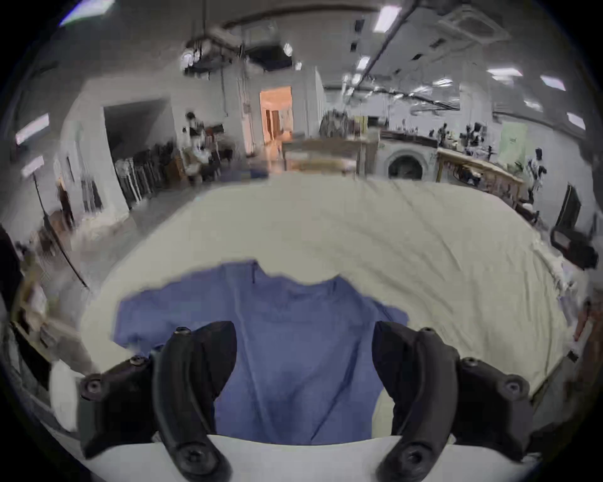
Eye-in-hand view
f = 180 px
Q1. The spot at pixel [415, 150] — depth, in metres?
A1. 1.208

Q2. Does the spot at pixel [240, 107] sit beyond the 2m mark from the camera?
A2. yes

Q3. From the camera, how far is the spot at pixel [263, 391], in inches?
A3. 7.3

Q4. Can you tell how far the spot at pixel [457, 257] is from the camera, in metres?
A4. 0.354

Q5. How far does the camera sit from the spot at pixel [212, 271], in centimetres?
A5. 35.7

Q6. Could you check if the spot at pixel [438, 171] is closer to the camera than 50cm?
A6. no

